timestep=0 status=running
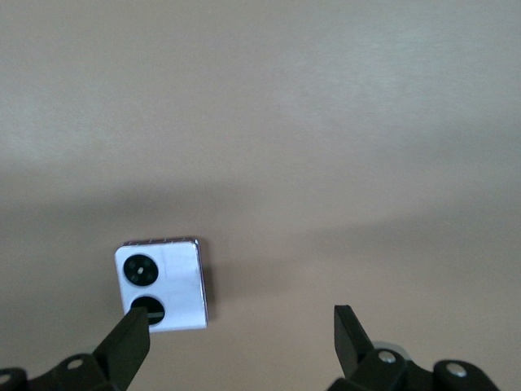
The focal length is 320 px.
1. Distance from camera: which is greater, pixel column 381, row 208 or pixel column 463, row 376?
Pixel column 381, row 208 is further away.
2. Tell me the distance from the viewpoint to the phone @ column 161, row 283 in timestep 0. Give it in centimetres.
That's 27.5cm.
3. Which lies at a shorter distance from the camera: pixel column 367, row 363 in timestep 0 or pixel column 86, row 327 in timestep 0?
Pixel column 367, row 363 in timestep 0 is closer to the camera.
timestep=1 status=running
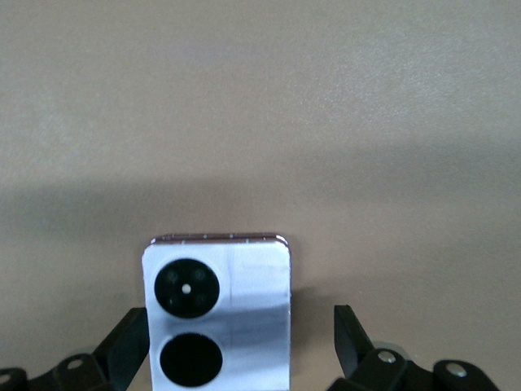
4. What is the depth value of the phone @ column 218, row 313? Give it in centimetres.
Around 15.6cm.
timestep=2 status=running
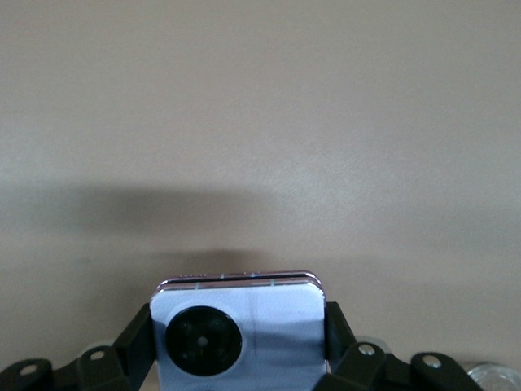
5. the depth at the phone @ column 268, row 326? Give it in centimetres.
The depth is 13.2cm.
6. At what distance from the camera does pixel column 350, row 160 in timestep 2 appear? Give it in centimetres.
Somewhere near 22.4cm.
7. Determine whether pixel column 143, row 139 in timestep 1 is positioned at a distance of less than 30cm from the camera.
yes
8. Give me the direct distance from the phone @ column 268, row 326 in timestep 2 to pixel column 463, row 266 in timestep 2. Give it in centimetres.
About 17.4cm.
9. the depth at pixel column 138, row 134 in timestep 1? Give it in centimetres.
Somewhere near 15.8cm.
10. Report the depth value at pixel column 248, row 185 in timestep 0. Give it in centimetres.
Looks like 27.8cm.
